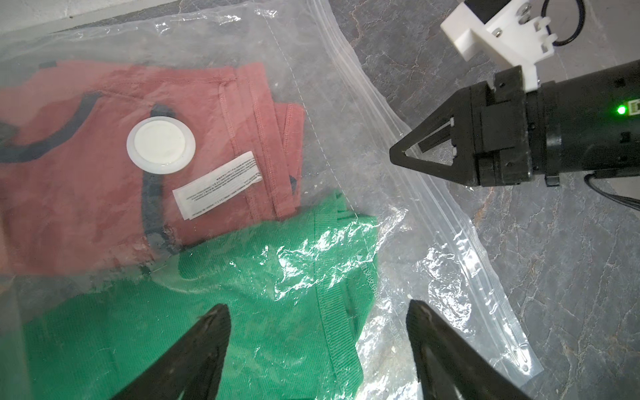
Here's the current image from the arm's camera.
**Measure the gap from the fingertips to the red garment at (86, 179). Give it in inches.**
10.1 in

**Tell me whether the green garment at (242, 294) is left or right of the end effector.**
left

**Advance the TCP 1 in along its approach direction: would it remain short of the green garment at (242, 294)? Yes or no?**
yes

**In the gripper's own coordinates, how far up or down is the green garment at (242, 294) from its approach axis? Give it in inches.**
down 3.1 in

